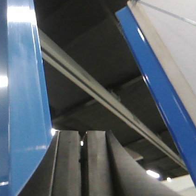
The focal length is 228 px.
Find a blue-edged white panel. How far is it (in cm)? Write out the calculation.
Pixel: (160, 108)
Edges: (160, 113), (182, 103)
Apparent span = sqrt((182 - 160)^2 + (113 - 103)^2) = 24 px
True span ≈ 5.9 cm
Distance from the camera = focal length * true span / apparent span = 228 * 5.9 / 24 = 56.1 cm
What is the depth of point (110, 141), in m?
0.100
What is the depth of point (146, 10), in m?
0.691
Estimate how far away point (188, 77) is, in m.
0.551
